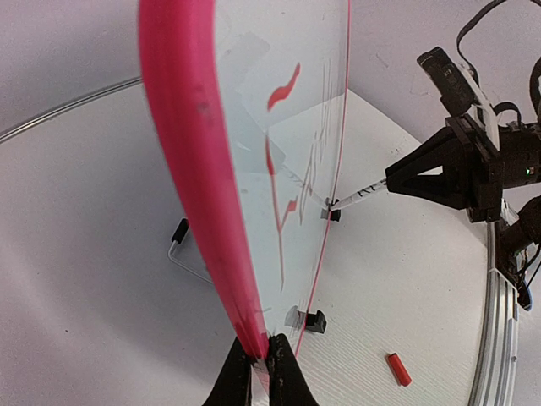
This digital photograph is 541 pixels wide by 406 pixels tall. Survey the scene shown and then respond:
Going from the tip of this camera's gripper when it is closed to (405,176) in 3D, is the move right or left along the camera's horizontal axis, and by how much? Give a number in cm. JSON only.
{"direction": "right", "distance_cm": 12.9}

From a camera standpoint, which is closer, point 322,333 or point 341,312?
point 322,333

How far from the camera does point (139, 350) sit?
8.27 inches

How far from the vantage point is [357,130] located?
0.56 meters

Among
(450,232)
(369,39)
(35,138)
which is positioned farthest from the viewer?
(369,39)

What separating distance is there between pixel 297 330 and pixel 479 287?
0.38 metres

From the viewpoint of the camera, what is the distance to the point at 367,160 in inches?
19.81

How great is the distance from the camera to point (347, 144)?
1.683 feet

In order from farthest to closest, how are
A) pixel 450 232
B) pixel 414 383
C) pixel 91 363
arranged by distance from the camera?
1. pixel 450 232
2. pixel 414 383
3. pixel 91 363

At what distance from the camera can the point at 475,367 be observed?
0.29m

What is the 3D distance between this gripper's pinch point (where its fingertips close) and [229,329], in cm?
17.5

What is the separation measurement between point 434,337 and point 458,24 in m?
0.65

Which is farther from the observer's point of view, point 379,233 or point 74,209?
point 379,233

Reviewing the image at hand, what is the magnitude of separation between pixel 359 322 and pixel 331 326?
0.04m

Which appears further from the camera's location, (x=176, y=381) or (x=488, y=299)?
(x=488, y=299)

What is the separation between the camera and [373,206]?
425 mm

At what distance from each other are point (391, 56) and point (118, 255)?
71.5 centimetres

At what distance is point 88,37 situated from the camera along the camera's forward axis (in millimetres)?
336

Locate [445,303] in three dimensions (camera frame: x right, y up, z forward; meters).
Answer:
(0.270, -0.156, 0.347)

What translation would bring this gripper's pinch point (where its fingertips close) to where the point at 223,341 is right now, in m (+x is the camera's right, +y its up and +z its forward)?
(-0.037, -0.080, 0.147)

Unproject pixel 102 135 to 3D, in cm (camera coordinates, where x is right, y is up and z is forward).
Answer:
(-21.9, 8.5, 34.6)

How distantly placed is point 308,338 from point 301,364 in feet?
0.09

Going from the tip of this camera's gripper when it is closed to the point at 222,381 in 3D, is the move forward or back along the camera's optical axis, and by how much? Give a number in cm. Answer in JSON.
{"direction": "back", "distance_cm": 3.0}

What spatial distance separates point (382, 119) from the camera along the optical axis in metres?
0.65

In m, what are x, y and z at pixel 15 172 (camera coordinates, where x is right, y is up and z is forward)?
(-0.306, 0.032, 0.264)

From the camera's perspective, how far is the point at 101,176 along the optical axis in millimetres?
307

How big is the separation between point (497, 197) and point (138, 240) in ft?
1.10
